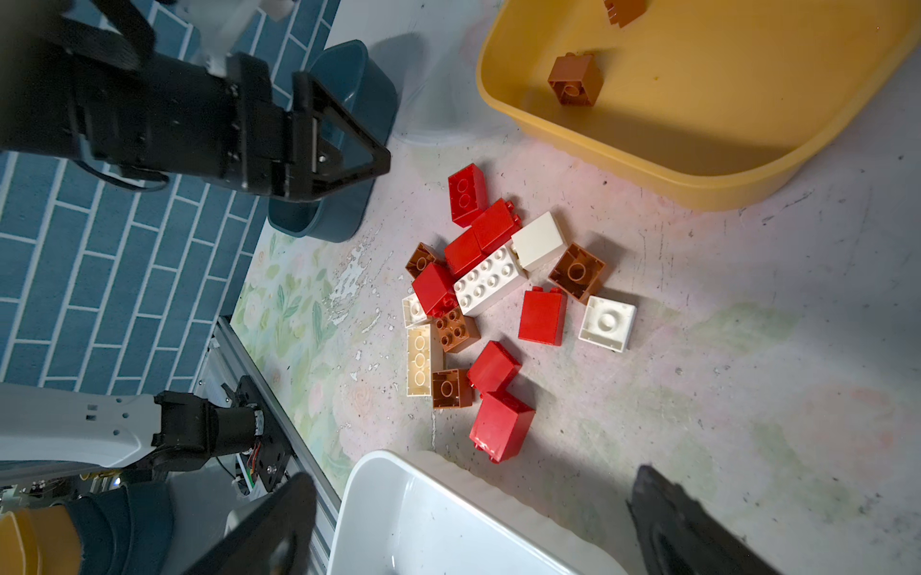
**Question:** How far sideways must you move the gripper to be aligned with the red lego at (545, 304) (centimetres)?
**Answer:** Right: 6.4 cm

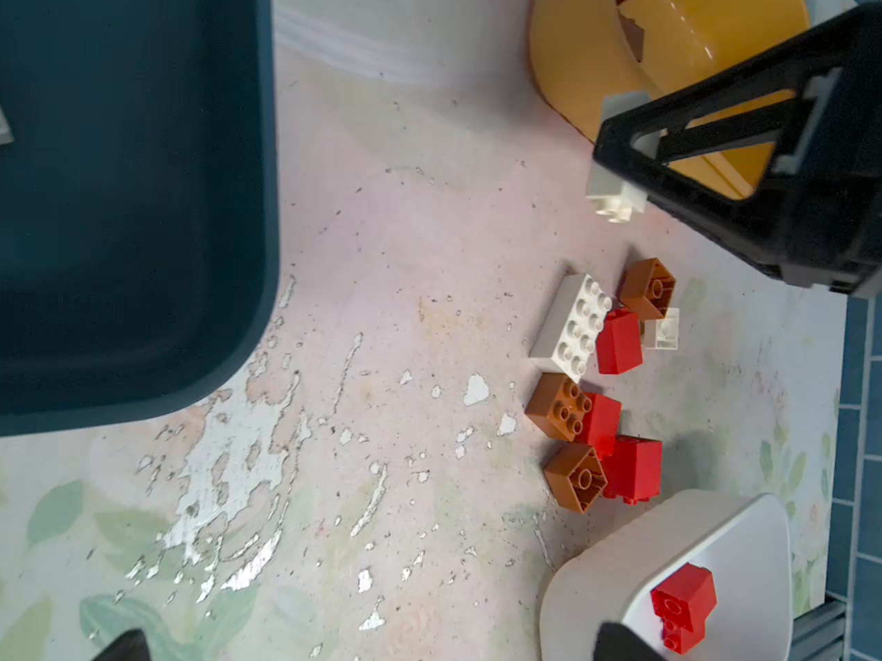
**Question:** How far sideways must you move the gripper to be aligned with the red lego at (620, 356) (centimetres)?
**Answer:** Right: 18.1 cm

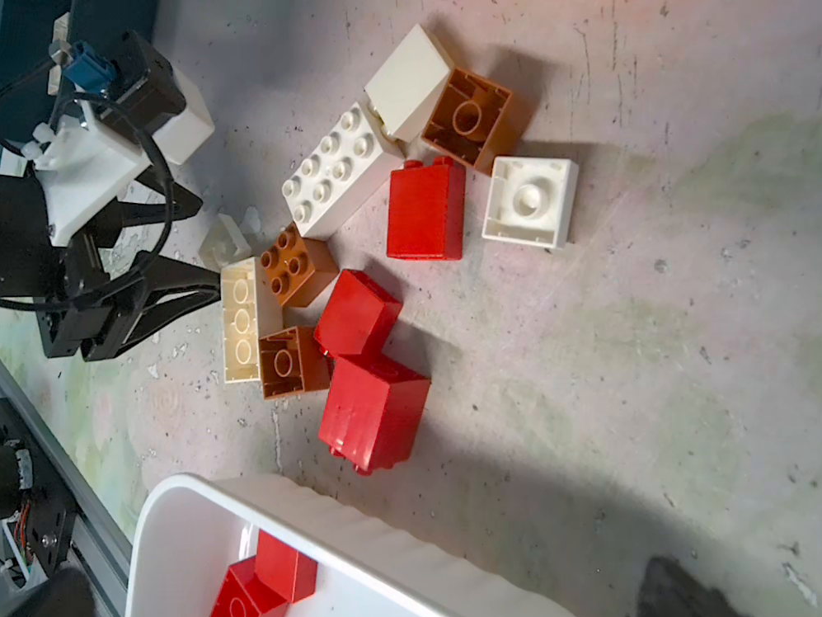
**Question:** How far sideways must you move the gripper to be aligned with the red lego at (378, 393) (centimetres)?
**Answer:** Right: 1.2 cm

